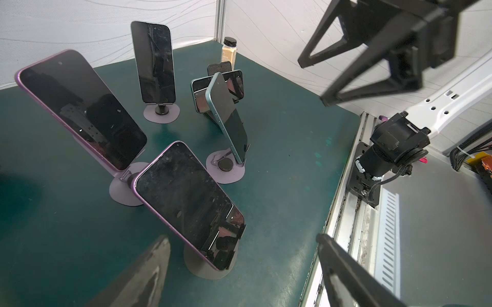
In inches, what is the displacement from the camera's optical center to the purple phone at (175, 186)? Use the axes x right, y down, z forward.
(-2.8, 1.5, 7.2)

